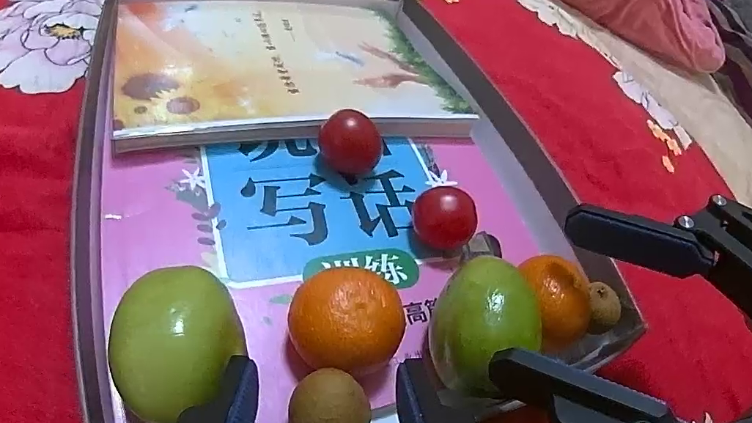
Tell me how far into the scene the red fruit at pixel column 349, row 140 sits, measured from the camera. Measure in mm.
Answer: 198 mm
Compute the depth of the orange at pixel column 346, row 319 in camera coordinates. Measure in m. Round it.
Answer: 0.14 m
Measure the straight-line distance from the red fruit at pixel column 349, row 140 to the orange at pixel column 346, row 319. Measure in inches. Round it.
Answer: 4 in
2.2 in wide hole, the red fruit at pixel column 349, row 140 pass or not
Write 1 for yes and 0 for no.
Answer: 1
